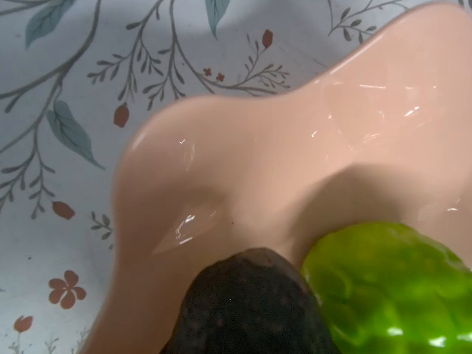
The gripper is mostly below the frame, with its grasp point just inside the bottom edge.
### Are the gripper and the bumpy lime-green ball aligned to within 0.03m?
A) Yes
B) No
B

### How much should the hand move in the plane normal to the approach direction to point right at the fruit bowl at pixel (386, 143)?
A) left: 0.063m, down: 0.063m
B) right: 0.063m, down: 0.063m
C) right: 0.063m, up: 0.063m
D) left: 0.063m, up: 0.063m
C

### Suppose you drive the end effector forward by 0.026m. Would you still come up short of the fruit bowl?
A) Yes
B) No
A

